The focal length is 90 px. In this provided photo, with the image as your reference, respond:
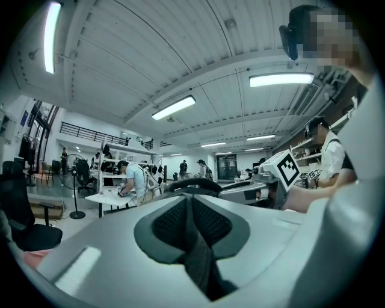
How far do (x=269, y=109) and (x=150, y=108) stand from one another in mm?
3502

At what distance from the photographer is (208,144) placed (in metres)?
4.42

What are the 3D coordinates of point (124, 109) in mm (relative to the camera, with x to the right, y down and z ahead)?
(-1929, -1257, 2207)

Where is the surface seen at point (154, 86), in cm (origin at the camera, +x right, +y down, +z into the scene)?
(-73.7, -138.0, 160.4)

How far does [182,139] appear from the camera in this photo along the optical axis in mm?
4558

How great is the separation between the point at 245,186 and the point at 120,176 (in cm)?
282.0

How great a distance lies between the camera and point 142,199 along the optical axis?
1231mm

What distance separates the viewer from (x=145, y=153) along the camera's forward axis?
3.20 m

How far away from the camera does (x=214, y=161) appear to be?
495.5 cm

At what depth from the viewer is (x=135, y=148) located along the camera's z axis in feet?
8.27

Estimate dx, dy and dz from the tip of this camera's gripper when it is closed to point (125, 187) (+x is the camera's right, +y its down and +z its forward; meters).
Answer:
(-1.058, 0.536, 1.129)

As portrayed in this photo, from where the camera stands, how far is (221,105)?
2.21 m

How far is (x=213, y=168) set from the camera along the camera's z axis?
4.80 metres

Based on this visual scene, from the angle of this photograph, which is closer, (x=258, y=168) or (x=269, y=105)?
(x=258, y=168)

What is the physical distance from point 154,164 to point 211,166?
2964 mm

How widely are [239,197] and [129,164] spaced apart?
1598 mm

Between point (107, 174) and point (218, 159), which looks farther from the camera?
point (218, 159)

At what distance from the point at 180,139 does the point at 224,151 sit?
247.6cm

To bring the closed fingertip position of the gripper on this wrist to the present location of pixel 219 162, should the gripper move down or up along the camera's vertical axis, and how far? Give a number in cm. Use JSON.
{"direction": "down", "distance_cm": 57.0}

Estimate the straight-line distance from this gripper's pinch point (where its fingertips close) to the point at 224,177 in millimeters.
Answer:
5372

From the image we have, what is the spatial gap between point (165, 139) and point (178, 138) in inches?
24.35

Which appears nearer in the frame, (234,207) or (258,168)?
(234,207)

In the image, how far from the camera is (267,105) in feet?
6.25

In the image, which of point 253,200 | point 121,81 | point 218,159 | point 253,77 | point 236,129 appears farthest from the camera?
point 218,159

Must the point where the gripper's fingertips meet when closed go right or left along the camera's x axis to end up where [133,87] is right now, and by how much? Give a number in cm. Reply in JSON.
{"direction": "left", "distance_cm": 122.5}

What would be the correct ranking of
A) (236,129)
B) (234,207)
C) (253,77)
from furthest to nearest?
1. (236,129)
2. (253,77)
3. (234,207)

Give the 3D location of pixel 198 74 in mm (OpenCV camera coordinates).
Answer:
(156, -1333, 1278)
